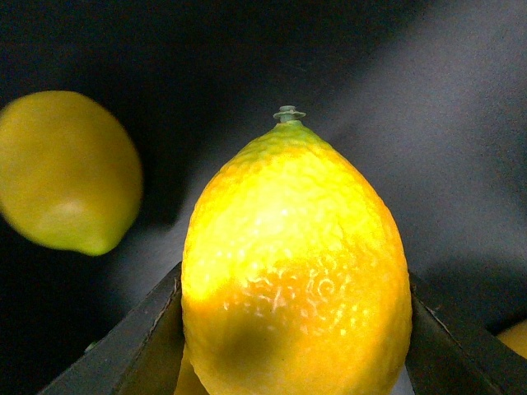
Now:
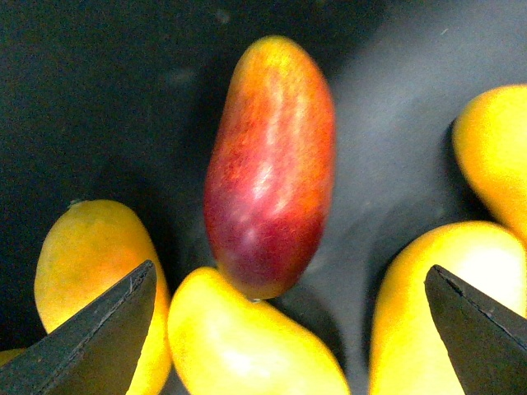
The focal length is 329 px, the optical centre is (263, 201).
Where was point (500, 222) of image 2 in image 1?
out of view
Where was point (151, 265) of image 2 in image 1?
on the gripper
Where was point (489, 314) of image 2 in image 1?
on the gripper
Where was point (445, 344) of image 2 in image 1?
on the gripper
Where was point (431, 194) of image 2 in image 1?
out of view
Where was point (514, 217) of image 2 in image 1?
out of view
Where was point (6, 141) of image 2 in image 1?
out of view
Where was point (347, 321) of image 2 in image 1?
out of view
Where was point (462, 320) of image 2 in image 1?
on the gripper
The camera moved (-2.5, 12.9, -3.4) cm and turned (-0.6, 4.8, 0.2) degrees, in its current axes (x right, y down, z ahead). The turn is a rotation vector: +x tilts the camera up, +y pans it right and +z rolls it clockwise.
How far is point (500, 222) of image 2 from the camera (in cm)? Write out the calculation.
Same point in image 1: out of view, so can't triangulate
Estimated depth ≈ 14.1 cm
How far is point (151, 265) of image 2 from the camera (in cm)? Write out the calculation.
Same point in image 1: it moves with the camera, so can't triangulate
Estimated depth ≈ 9.7 cm
